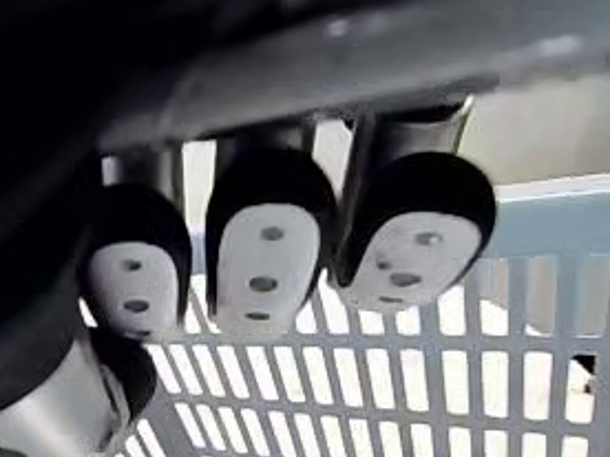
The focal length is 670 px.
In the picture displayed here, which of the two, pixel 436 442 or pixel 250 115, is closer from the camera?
pixel 250 115

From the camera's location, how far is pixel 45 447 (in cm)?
8.9

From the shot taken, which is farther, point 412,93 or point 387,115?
point 387,115

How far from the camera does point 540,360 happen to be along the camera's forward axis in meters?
0.272

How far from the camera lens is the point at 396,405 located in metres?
0.297

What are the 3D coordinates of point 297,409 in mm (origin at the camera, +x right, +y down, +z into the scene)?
(-2, 86, 318)

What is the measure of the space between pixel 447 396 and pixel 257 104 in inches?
9.60

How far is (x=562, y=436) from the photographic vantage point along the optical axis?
0.281 m

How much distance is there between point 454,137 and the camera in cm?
11.0

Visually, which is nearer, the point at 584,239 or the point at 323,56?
the point at 323,56

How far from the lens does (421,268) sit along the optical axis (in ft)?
0.359

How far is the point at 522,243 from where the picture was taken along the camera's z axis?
249mm

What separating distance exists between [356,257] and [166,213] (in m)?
0.032

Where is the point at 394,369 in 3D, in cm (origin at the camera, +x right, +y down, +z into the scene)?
(3.7, 5.9, 29.1)

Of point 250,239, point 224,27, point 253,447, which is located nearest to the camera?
point 224,27

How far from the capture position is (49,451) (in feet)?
0.297

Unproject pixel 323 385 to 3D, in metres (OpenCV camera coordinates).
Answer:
(0.010, 0.070, 0.306)

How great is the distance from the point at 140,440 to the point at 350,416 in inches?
4.29

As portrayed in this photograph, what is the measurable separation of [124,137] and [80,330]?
0.030m

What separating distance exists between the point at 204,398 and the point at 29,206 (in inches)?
11.13

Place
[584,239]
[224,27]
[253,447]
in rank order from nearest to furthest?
1. [224,27]
2. [584,239]
3. [253,447]

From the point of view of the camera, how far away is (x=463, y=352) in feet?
0.902
